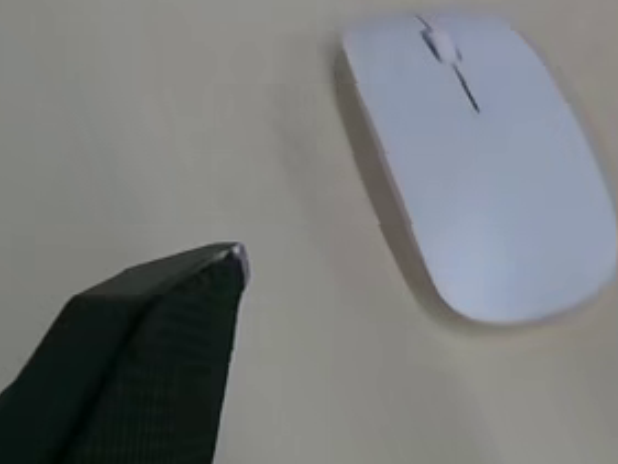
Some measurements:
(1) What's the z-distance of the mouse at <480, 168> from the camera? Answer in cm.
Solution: 23.5cm.
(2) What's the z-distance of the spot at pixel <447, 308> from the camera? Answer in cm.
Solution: 21.4cm.
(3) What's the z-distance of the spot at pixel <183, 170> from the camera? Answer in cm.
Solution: 24.3cm.
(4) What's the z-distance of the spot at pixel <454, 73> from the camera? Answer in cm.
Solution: 25.6cm.
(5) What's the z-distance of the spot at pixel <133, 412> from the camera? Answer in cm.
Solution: 7.3cm.
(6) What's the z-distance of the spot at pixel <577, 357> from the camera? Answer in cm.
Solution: 20.3cm.
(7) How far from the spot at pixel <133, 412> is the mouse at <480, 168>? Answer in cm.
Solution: 17.6cm.
